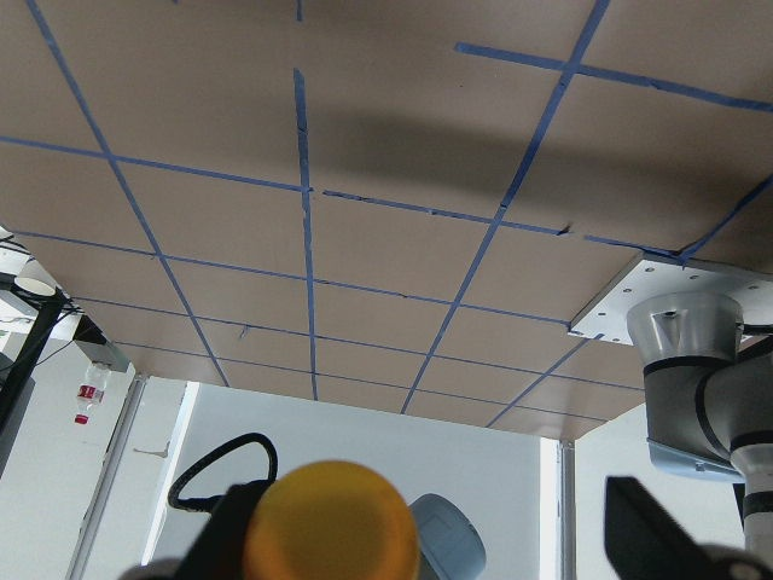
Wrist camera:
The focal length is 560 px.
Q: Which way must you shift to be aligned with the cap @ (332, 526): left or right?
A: Should be left.
